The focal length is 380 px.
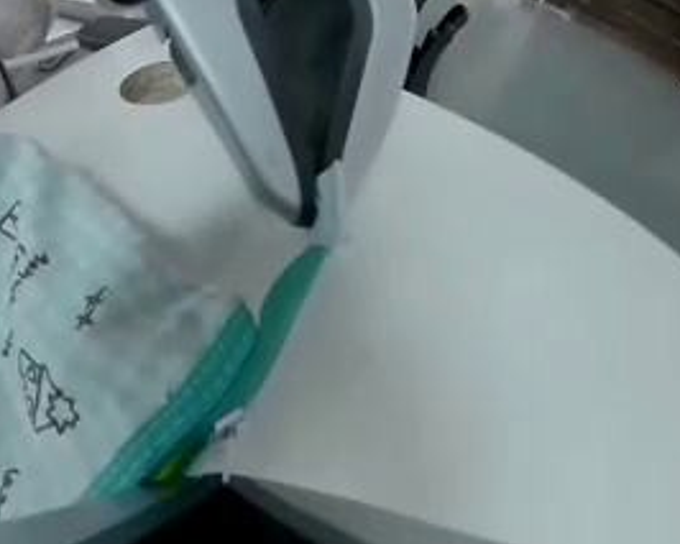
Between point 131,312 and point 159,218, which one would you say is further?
point 159,218

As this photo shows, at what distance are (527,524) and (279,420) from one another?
95mm

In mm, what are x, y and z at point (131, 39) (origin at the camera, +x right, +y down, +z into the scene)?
(-158, -194, 254)

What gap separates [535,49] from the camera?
1611 mm

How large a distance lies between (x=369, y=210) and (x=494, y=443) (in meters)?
0.110

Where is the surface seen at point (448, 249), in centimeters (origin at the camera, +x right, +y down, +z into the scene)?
(4.9, -1.0, 17.6)

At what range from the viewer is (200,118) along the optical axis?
0.206 m

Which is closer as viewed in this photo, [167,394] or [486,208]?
[167,394]

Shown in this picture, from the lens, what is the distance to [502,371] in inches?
5.83

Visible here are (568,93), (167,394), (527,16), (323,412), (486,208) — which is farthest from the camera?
(527,16)

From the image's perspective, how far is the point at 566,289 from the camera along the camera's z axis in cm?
17.6

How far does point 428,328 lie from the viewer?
0.503ft

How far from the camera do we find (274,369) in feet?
0.438

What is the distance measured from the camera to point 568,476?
130 mm

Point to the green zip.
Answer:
(200, 389)

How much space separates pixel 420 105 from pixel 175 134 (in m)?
0.151

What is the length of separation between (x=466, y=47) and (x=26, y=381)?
72.21 inches

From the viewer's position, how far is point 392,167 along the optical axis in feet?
0.662
